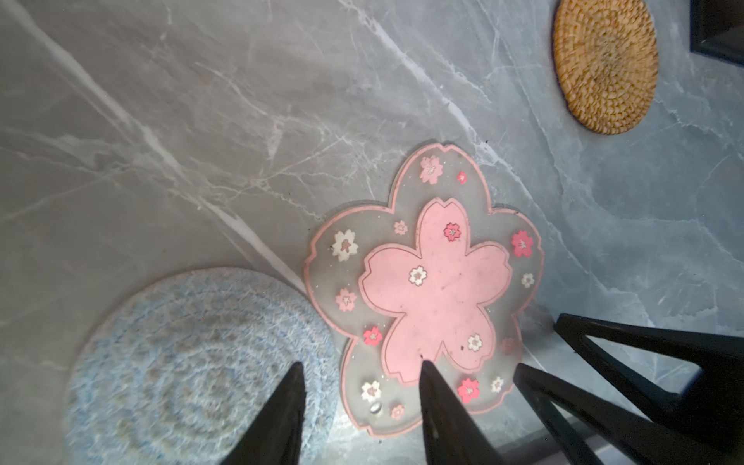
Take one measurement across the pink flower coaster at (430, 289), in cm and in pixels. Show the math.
True span ≈ 14.3 cm
Edge pixels: (396, 178), (471, 412)
Apparent span = √((471 − 396)² + (412 − 178)²) = 246 px
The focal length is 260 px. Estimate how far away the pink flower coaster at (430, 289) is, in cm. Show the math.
Distance from the camera = focal length × true span / apparent span = 260 × 14.3 / 246 = 15.1 cm
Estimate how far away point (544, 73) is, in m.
0.174
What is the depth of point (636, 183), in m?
0.207
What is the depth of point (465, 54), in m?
0.153
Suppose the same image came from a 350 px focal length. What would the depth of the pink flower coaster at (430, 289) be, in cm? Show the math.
Distance from the camera = focal length × true span / apparent span = 350 × 14.3 / 246 = 20.3 cm
